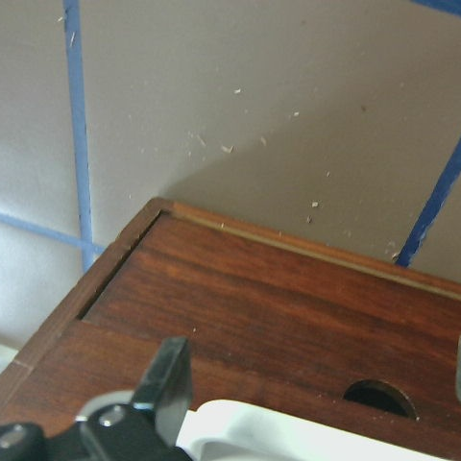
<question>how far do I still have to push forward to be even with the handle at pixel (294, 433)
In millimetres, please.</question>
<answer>6 mm.</answer>
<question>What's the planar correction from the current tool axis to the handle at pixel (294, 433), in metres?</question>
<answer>0.011 m to the left, 0.042 m down.</answer>
